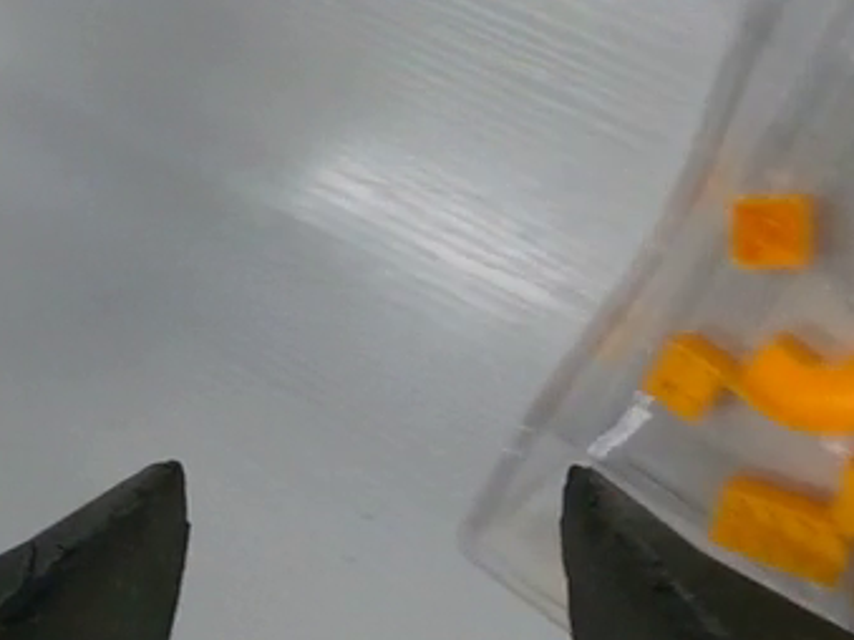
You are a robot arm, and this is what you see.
If the orange-yellow arch lego at column 814, row 394 were slid to the orange lego at column 774, row 225, which way would it move in the image, down or up?
=> up
Assume the gripper stays where it is. Does the orange lego at column 774, row 225 need to move right to align with it? Write 1 for yes and 0 for no.
=> 0
Right or left? Which way must the orange-yellow arch lego at column 814, row 394 be moved for it to appear horizontally centred in the photo?
=> left
Say the robot moves its gripper 10 cm forward in the direction it's pointing. Would the fingertips end up short of where they'd be level with the orange-yellow arch lego at column 814, row 394? Write 1 for yes and 0 for no.
=> 0
